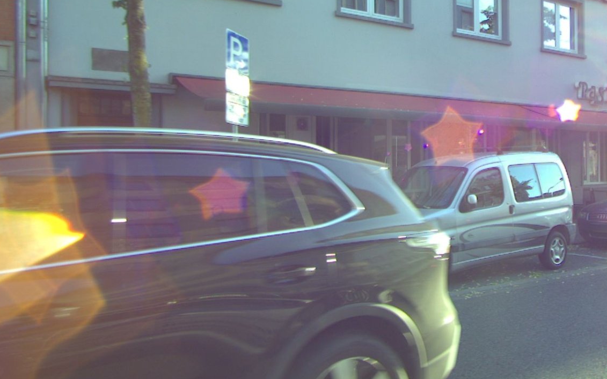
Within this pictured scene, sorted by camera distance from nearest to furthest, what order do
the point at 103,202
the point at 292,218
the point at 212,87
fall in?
1. the point at 103,202
2. the point at 292,218
3. the point at 212,87

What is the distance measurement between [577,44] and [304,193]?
14363 millimetres

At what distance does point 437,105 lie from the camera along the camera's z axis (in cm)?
1053

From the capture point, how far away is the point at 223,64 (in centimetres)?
579

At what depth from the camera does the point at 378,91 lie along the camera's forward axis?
11095 mm

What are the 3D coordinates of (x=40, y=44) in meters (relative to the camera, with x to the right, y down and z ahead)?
(-4.05, -2.20, 8.64)

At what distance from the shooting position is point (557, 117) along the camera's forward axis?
11.8 metres

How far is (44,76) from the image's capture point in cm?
859

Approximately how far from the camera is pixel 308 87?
10.2 metres

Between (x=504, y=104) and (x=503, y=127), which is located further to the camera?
(x=503, y=127)

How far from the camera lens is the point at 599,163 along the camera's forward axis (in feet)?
53.6

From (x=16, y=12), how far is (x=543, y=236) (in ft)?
28.2

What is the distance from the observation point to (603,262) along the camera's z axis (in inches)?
311

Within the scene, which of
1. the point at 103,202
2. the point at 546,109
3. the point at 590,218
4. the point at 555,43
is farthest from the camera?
the point at 555,43

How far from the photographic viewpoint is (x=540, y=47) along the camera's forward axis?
46.3 feet

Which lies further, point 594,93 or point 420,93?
point 594,93

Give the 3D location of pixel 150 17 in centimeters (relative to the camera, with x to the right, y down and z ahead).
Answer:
(-264, -289, 942)

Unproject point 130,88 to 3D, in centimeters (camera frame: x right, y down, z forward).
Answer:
(-188, -108, 601)

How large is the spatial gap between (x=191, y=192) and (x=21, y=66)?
7.53 meters

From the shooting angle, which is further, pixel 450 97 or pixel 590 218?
pixel 450 97

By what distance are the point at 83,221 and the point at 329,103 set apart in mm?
6049

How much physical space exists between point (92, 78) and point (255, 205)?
5970 mm

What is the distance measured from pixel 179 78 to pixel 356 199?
716 cm
